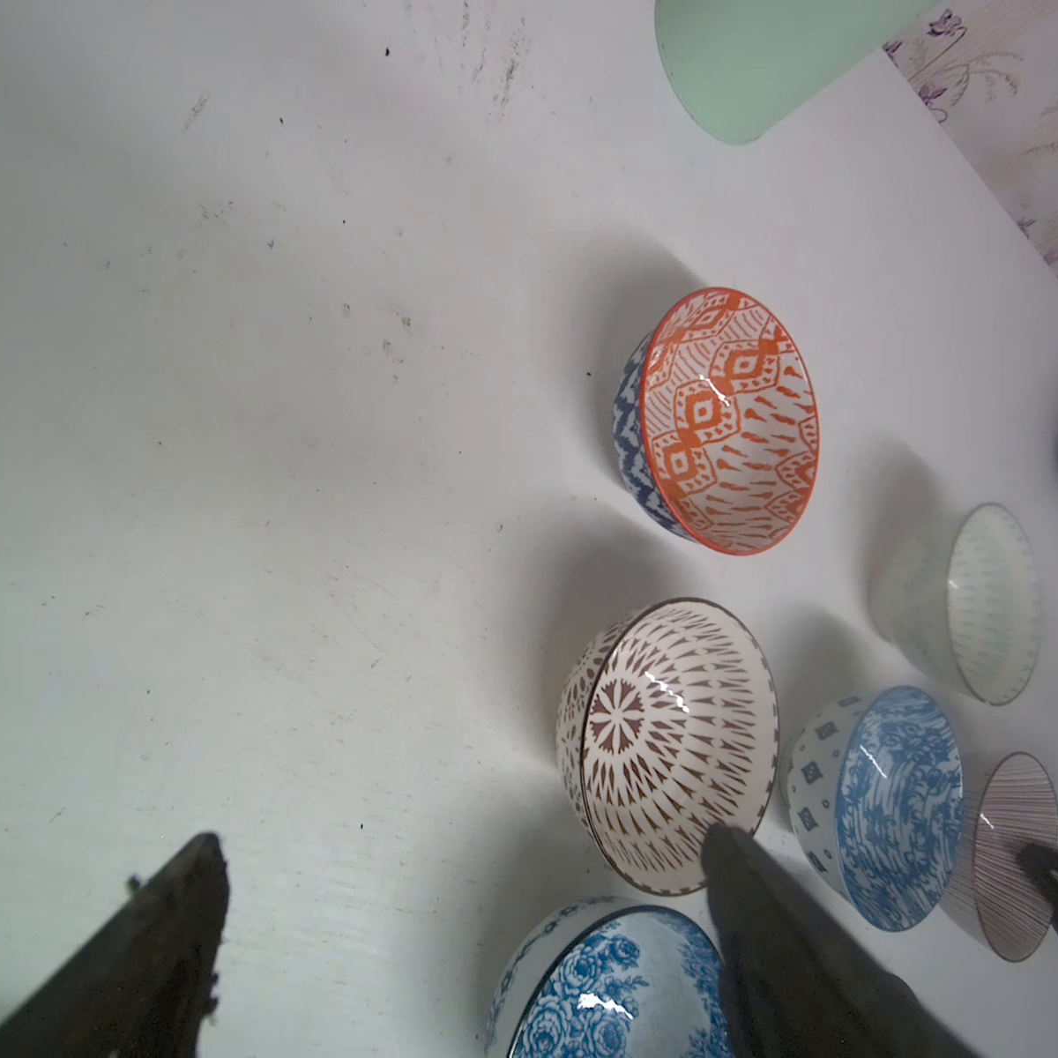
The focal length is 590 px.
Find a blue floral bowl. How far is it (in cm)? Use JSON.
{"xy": [610, 982], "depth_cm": 28.1}
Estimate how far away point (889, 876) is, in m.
0.336
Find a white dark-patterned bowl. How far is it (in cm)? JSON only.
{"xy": [875, 758], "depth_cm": 36.6}
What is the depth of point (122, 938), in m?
0.070
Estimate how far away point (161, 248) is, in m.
0.224
